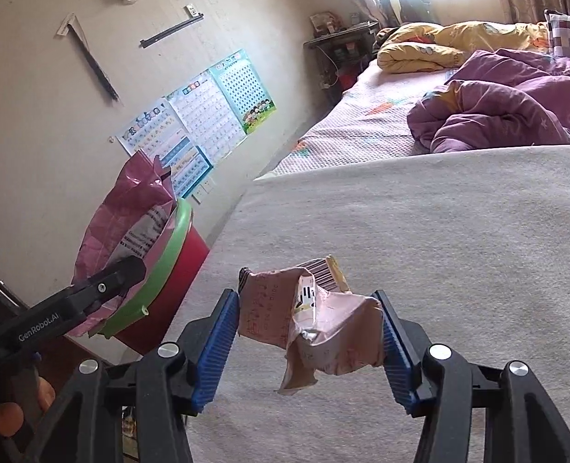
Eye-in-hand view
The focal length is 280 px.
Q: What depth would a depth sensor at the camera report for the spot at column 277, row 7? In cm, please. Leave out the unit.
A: 196.9
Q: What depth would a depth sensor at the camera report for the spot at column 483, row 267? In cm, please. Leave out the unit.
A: 19.0
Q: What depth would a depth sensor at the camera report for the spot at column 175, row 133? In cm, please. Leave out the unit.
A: 155.9
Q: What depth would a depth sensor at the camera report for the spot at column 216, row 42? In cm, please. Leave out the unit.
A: 162.8
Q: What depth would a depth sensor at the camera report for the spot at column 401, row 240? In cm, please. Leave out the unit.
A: 25.0
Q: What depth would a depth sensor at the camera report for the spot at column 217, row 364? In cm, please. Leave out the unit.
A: 8.4
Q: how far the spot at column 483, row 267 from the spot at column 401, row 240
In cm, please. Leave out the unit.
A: 8.2
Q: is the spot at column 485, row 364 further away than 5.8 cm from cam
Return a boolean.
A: True
